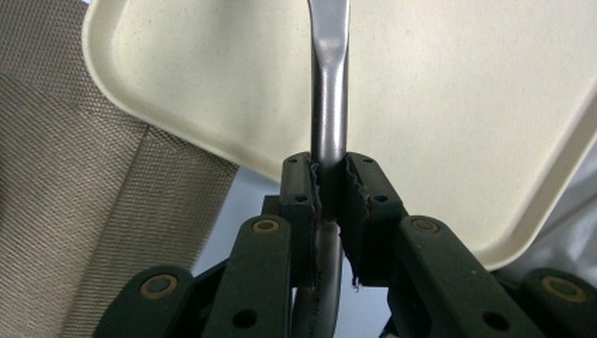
the cream tray at (456, 106) depth value = 177 mm
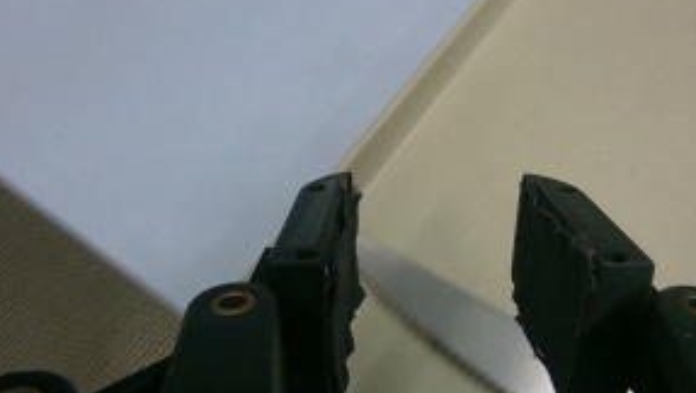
the blade at (457, 352) depth value = 147 mm
